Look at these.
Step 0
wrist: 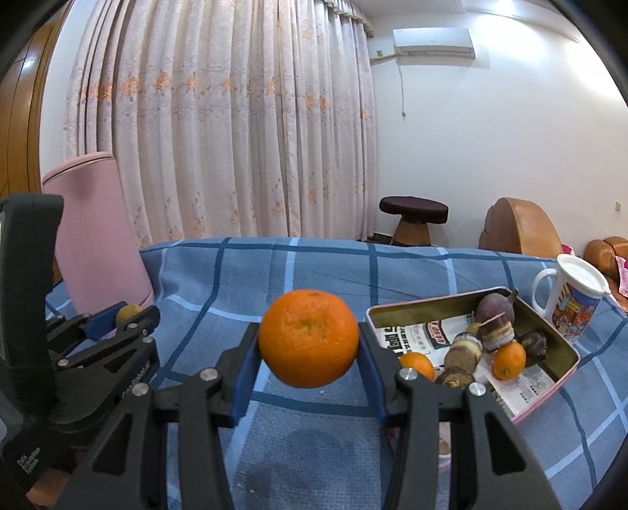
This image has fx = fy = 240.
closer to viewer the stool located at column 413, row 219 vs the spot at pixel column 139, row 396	The spot at pixel column 139, row 396
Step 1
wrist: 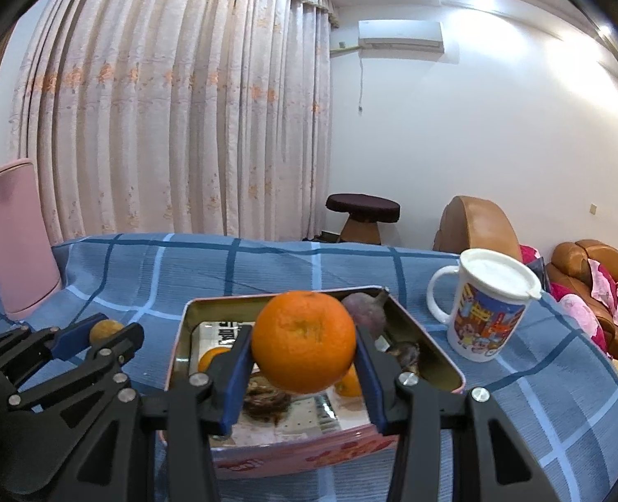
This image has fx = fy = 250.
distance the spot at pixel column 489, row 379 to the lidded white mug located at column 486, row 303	0.08 m
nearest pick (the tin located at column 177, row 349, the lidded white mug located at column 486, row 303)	The tin
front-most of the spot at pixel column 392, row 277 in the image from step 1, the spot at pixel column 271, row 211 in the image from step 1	The spot at pixel column 392, row 277 in the image from step 1
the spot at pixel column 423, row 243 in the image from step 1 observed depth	2.31 m
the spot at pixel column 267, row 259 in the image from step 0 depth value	0.32 m
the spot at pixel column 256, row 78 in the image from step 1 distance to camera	1.38 m
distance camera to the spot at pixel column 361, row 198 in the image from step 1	2.10 m
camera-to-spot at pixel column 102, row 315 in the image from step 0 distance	0.13 m
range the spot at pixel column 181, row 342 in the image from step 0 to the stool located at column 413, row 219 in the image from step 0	1.98 m
